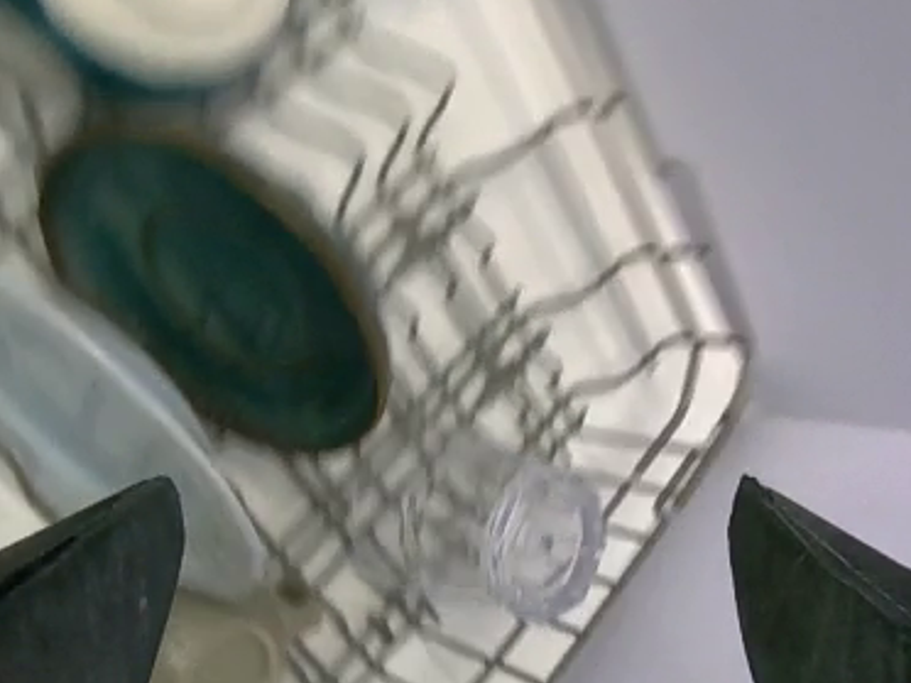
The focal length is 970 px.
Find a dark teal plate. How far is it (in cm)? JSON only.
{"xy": [206, 260], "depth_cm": 31.9}
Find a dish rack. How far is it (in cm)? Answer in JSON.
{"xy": [442, 101], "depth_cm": 44.7}
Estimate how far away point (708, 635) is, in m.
0.573
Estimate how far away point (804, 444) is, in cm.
64.7
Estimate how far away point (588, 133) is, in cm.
51.8
